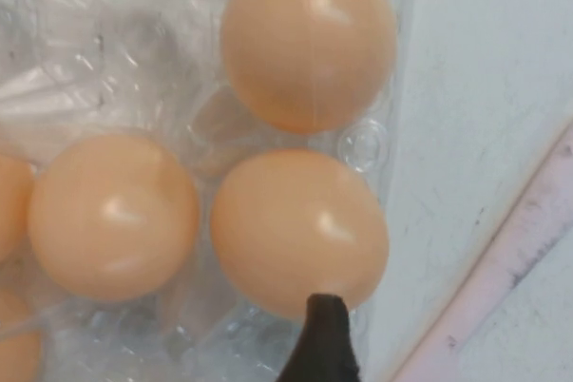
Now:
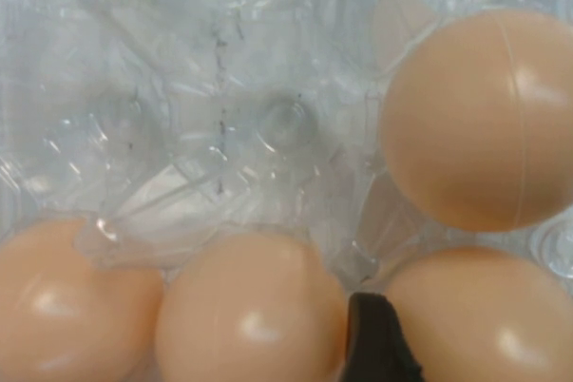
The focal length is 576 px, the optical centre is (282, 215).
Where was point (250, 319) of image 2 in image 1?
[112, 202]
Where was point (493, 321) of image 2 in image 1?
[301, 199]
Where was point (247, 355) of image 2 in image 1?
[110, 228]
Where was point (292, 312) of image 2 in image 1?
[149, 195]
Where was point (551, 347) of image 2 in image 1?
[341, 217]
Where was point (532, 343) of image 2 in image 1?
[328, 214]
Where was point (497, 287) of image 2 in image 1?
[307, 175]
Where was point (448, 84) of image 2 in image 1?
[269, 11]
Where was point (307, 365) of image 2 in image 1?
[161, 237]
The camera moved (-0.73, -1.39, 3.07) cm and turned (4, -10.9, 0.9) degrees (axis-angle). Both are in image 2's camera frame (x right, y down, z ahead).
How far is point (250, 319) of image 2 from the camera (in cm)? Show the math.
Match in image 1: (112, 202)
Lens distortion: small
With the camera's turn undone = (112, 202) rotated by (-4, 10.9, -0.9) degrees = (226, 244)
Disparity in y = 244 - 319 = -75 px
Pixels from centre = 244 - 215 = 29 px
Depth = (focal length × move down - pixels from centre × move ahead) / disparity = (576 × (-1.39) - 29 × 3.07) / (-75) = (-800.64 - 89.03) / (-75) = -889.67 / (-75) = 11.9 cm
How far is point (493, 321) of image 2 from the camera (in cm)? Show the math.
Match in image 1: (301, 199)
Lens distortion: small
With the camera's turn undone = (301, 199) rotated by (-4, 10.9, -0.9) degrees = (413, 238)
Disparity in y = 238 - 321 = -83 px
Pixels from centre = 238 - 215 = 23 px
Depth = (focal length × move down - pixels from centre × move ahead) / disparity = (576 × (-1.39) - 23 × 3.07) / (-83) = (-800.64 - 70.61) / (-83) = -871.25 / (-83) = 10.5 cm
